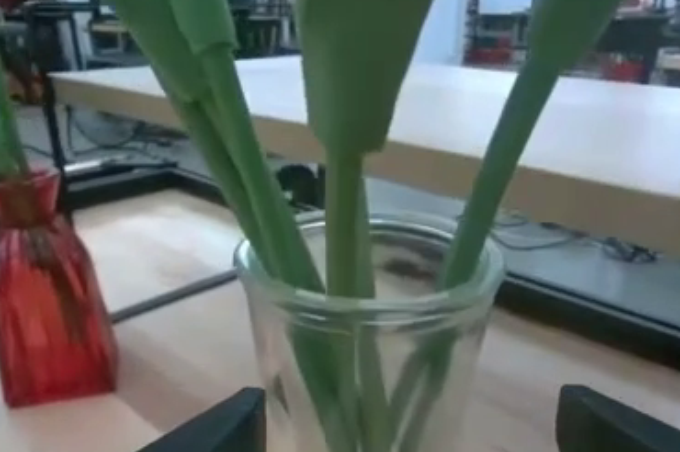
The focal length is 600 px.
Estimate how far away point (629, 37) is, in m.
2.810
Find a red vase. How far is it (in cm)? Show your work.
Pixel: (54, 340)
Edges: (22, 180), (65, 398)
Size in pixels = sqrt((65 - 22)^2 + (398 - 180)^2) = 222 px
Actual size: about 10.9 cm
Depth = focal length * actual size / size in pixels = 600 * 10.9 / 222 = 29.5 cm
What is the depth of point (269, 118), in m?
0.200
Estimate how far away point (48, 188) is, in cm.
27.7
